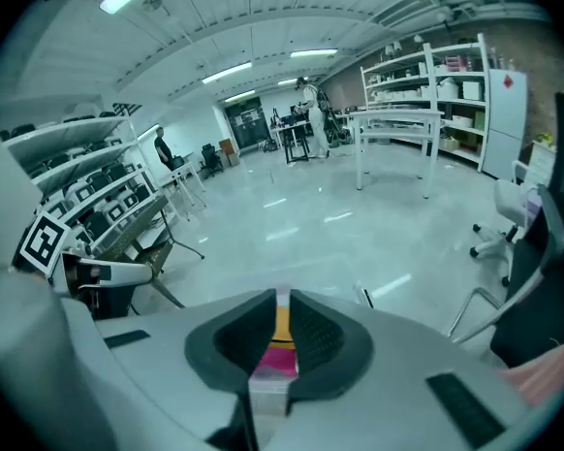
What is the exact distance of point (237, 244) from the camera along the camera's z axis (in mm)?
1301

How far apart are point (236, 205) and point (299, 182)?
0.950 m

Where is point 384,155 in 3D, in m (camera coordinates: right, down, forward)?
(1.819, -1.235, 2.122)

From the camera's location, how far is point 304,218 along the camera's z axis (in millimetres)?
1323

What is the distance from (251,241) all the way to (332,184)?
118.0 cm

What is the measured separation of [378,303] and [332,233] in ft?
1.922

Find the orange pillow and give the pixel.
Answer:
(282,326)

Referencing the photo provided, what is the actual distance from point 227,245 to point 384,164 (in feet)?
7.843

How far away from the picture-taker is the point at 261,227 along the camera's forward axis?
1413 mm

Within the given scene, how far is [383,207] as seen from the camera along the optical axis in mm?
1132

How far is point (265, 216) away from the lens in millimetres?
1544

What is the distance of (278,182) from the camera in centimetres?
224.5

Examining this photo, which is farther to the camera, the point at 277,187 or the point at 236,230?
the point at 277,187

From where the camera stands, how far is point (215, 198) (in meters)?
2.559

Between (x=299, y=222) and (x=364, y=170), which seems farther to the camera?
(x=364, y=170)

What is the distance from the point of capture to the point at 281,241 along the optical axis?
45.95 inches

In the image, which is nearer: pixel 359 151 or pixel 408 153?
pixel 359 151

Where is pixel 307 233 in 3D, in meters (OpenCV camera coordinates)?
(0.205, 0.062, 1.158)
